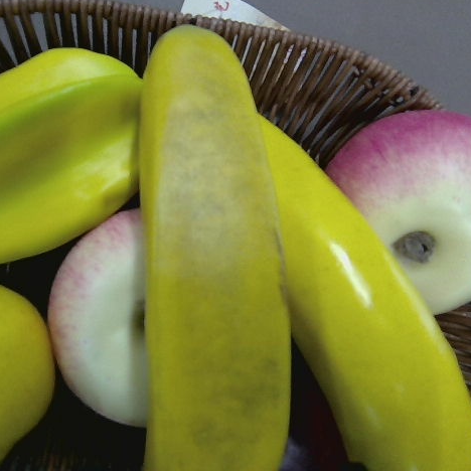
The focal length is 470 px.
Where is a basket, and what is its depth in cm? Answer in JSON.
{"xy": [319, 88], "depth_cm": 21.6}
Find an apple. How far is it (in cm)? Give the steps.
Pixel: (96, 305)
Edge pixels: (94, 229), (100, 413)
Span in the image = √((100 - 94)² + (413 - 229)²) = 184 px
Physical span ≈ 6.1 cm
Depth = focal length · physical span / span in the image = 470 · 6.1 / 184 = 15.6 cm
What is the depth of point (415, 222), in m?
0.16
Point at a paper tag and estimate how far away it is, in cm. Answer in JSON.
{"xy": [222, 8], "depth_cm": 23.9}
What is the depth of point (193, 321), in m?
0.12
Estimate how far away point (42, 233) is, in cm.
15.8
